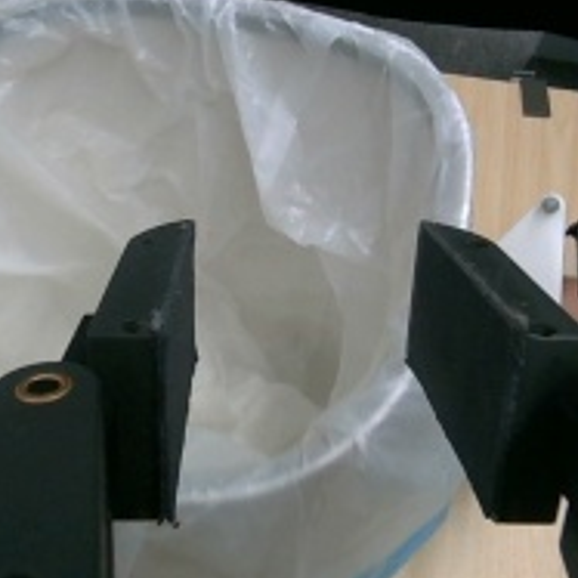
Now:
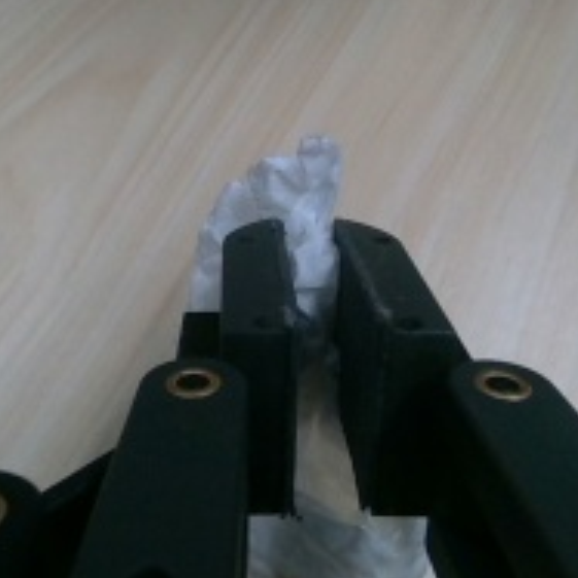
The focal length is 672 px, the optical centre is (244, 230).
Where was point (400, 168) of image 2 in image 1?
out of view
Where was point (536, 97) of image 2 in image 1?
out of view
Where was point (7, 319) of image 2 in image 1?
out of view
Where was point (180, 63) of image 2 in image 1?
out of view
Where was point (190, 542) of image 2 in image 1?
on the gripper
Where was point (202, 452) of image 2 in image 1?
on the gripper
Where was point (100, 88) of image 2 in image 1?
out of view
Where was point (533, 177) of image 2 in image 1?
out of view
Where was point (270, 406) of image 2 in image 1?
on the gripper
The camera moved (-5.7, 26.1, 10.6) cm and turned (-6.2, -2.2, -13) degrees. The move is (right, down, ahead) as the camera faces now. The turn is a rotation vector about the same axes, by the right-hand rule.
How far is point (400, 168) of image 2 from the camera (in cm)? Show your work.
Same point in image 1: out of view, so can't triangulate
Depth by eye ≈ 19.8 cm
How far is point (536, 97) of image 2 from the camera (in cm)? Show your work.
Same point in image 1: out of view, so can't triangulate
Depth by eye ≈ 21.5 cm
